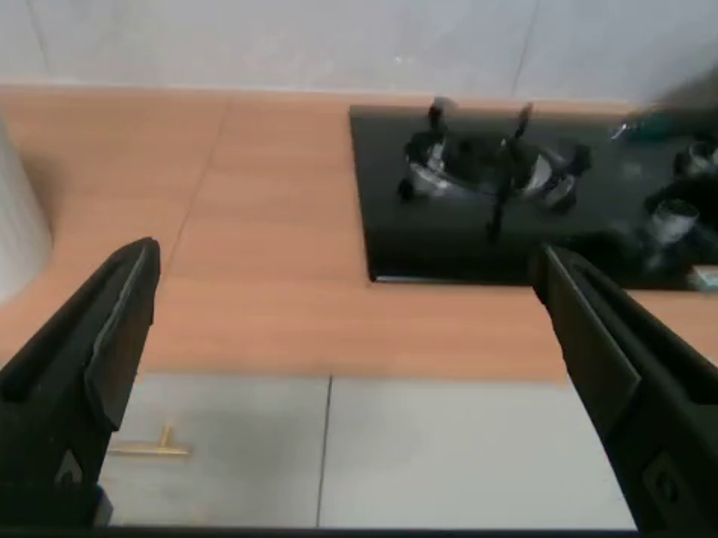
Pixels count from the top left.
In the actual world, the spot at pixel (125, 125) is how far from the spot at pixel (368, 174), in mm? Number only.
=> 360
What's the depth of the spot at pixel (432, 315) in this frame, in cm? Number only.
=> 44.6
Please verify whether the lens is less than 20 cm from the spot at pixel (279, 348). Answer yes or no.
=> no
